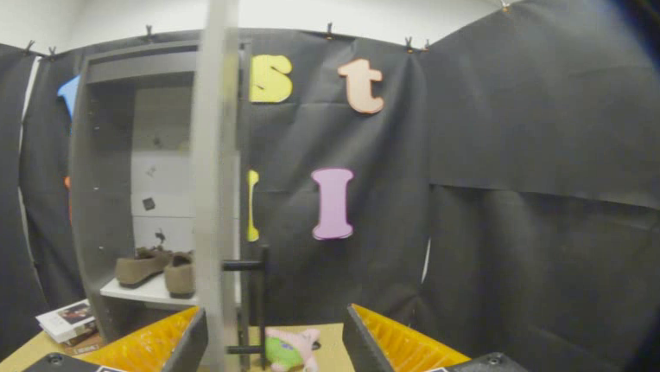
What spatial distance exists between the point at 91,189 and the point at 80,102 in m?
0.249

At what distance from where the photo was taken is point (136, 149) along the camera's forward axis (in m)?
0.699

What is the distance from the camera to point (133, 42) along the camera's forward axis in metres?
0.857

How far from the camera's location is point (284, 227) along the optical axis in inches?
41.50

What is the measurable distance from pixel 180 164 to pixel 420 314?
4.143ft

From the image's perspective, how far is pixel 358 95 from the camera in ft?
3.770

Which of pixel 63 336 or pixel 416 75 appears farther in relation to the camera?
pixel 416 75

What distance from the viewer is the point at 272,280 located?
103.8 centimetres

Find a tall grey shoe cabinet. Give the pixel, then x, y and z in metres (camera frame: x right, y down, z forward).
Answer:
(97, 173), at (-0.572, -0.048, 0.515)

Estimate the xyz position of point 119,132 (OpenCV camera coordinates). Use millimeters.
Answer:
(-595, -193, 623)

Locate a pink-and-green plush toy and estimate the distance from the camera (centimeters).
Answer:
(289,350), 72.0 centimeters

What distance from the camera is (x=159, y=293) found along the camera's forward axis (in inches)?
19.98

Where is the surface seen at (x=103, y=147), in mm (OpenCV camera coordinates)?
(-576, -130, 539)

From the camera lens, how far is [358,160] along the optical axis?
1.134 metres

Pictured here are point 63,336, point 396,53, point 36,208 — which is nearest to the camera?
point 63,336

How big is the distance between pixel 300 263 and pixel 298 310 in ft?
0.809

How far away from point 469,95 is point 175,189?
1.178 meters

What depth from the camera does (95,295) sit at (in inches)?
17.41

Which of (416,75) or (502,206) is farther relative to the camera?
(416,75)
